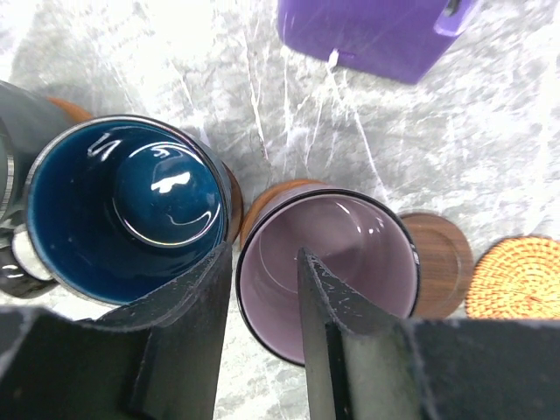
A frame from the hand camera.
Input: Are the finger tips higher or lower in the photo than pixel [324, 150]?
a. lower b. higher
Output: a. lower
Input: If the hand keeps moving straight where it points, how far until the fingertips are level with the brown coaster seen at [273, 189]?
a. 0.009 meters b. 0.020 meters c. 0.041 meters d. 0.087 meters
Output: d. 0.087 meters
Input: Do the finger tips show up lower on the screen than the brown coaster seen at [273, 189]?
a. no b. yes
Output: b. yes
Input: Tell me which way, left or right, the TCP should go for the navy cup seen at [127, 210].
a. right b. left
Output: b. left
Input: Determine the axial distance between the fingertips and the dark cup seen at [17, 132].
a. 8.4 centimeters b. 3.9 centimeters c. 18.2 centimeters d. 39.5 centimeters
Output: b. 3.9 centimeters
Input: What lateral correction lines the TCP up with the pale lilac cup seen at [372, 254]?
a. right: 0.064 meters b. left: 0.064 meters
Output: a. right: 0.064 meters
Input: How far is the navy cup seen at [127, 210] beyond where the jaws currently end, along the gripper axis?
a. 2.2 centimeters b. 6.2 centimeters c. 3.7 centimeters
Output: b. 6.2 centimeters
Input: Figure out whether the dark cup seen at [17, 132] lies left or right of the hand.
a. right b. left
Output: b. left
